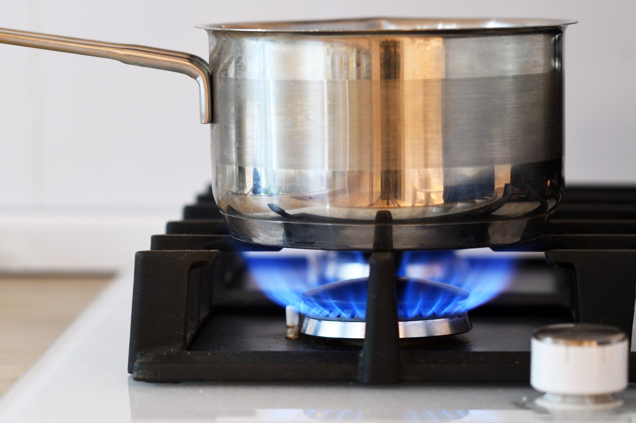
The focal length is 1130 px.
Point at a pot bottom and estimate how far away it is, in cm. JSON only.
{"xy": [386, 233], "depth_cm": 47.5}
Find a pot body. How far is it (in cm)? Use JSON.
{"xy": [388, 135], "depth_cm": 46.1}
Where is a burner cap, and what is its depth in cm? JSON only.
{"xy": [411, 308], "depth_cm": 50.4}
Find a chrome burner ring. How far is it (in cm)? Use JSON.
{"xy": [402, 326], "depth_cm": 49.8}
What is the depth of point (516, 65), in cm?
47.4
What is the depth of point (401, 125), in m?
0.462
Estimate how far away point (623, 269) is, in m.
0.492
